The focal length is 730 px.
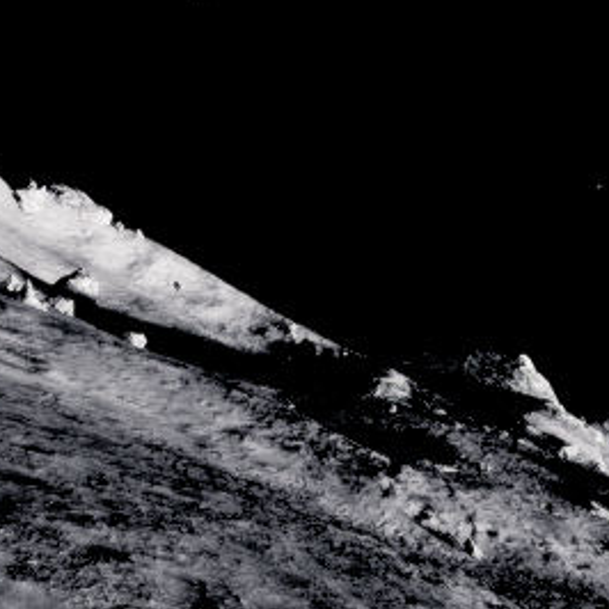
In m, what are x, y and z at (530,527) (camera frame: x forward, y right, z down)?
(35.01, 9.92, 10.32)

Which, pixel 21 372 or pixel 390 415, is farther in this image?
pixel 390 415

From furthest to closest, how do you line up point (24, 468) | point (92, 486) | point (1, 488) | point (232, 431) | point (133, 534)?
point (232, 431) → point (92, 486) → point (24, 468) → point (133, 534) → point (1, 488)

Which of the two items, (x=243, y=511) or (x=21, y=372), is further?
(x=21, y=372)

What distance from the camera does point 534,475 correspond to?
170 feet

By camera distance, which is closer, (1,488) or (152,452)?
(1,488)

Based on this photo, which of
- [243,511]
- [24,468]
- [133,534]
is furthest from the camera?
[243,511]

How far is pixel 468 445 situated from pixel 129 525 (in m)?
47.1

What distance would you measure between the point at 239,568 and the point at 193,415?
723 inches

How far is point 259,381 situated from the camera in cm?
5613

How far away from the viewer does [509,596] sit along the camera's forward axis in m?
24.0

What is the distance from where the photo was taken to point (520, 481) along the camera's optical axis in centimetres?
4760

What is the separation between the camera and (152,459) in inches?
605

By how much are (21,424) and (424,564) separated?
528 inches

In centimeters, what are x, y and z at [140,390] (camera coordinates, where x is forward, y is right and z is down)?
(2684, -627, 333)

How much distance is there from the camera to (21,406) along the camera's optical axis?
13917 millimetres

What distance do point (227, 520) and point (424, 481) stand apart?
2414cm

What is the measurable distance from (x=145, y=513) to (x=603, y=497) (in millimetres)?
48090

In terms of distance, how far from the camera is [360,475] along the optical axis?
30.0 m

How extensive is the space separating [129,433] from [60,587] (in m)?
13.3

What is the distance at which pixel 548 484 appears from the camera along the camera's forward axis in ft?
166

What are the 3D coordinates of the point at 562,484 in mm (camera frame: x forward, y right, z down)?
(52128, 16739, 12311)

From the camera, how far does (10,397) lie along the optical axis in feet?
47.4
